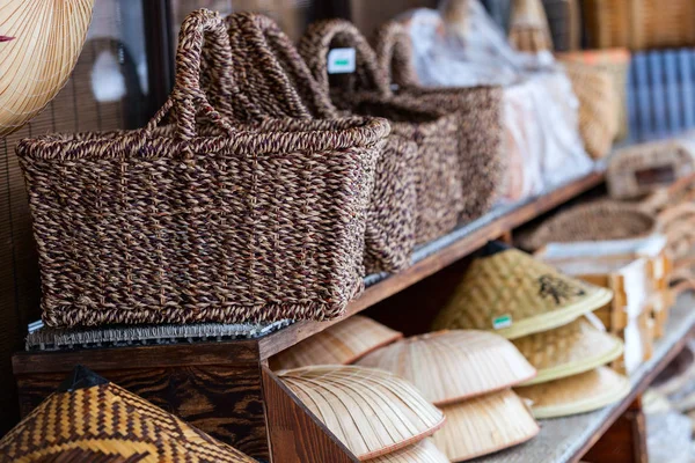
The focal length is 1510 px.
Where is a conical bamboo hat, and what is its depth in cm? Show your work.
Pixel: (453, 365)
Opposite edges: (360, 360), (534, 369)
Apparent size = sqrt((534 - 360)^2 + (369 - 360)^2) = 174 px
Physical size: about 27.0 cm
Distance = focal length * physical size / apparent size = 1510 * 27.0 / 174 = 234.3 cm
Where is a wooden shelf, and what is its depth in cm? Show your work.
Pixel: (437, 257)
Opposite edges: (261, 352), (601, 171)
Apparent size = sqrt((601 - 261)^2 + (352 - 171)^2) = 385 px
Physical size: about 65.1 cm
Distance = focal length * physical size / apparent size = 1510 * 65.1 / 385 = 255.3 cm
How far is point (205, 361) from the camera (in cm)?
195.9
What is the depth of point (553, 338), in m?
2.610
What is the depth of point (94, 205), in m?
1.961
